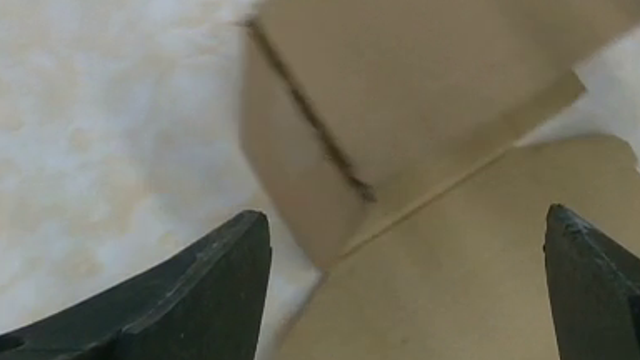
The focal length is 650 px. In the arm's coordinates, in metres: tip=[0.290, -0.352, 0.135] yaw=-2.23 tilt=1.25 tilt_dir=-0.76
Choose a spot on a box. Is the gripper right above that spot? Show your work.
Box: at (397, 77)
Where the gripper would land: (321, 294)
Offset right in the picture ≈ 0.002 m
Offset up in the picture ≈ 0.045 m
Picture right, in the arm's axes = (cos(yaw), sin(yaw)) = (cos(-2.23), sin(-2.23)) = (-0.612, -0.790)
Picture up, in the arm's axes = (-sin(yaw), cos(yaw)) = (0.790, -0.612)
Move = offset right × picture right + offset up × picture up = 0.002 × (-0.612, -0.790) + 0.045 × (0.790, -0.612) = (0.034, -0.029) m
New position = tip + move = (0.290, -0.352) + (0.034, -0.029) = (0.324, -0.381) m
Distance to move = √(0.034² + (-0.029)²) = 0.045 m
Lined up (within 0.02 m)? 0.045 ≥ 0.02, so no
